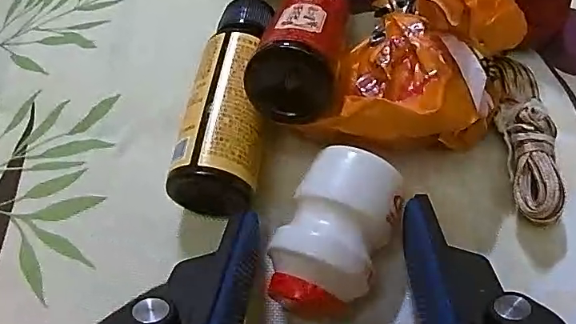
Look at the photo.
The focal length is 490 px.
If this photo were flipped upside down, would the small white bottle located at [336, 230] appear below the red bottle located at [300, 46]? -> No.
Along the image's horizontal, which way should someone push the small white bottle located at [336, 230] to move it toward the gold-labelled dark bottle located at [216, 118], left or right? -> Left.
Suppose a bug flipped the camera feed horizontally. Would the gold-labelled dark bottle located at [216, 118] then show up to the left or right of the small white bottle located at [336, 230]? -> Right.
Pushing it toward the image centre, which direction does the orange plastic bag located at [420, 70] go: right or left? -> Left.
